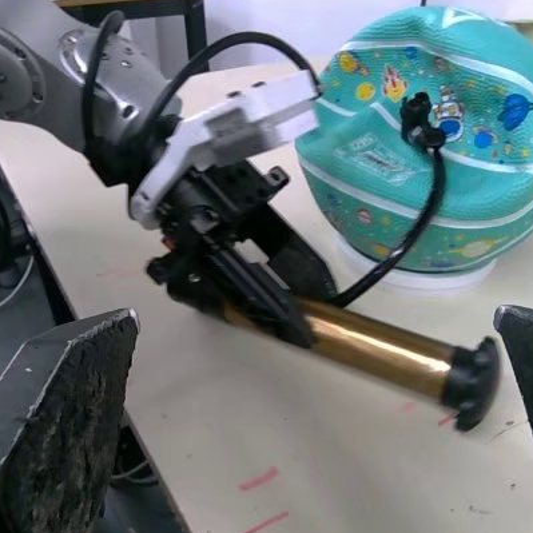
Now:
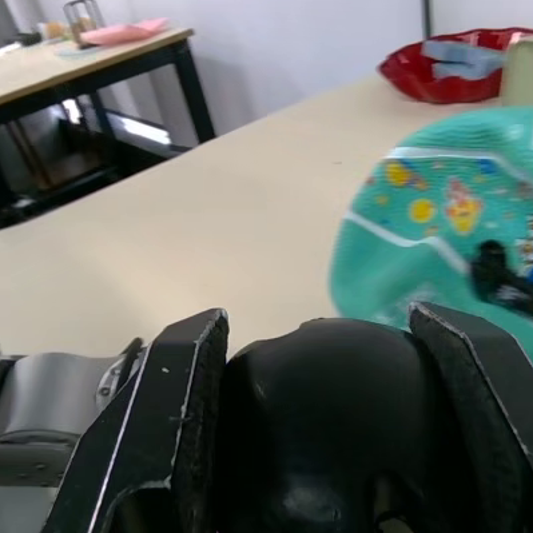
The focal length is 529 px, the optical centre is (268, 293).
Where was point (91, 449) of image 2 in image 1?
on the gripper
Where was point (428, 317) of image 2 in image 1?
on the gripper
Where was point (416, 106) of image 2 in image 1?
hidden
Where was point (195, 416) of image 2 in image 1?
on the gripper
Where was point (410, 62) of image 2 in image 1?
hidden
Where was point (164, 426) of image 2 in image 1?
on the gripper
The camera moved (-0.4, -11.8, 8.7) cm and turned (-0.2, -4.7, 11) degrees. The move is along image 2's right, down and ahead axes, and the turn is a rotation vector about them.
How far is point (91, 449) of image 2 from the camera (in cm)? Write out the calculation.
Match in image 1: it moves with the camera, so can't triangulate
Depth ≈ 6.2 cm
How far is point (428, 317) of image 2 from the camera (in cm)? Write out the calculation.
Match in image 1: it moves with the camera, so can't triangulate
Depth ≈ 8.7 cm
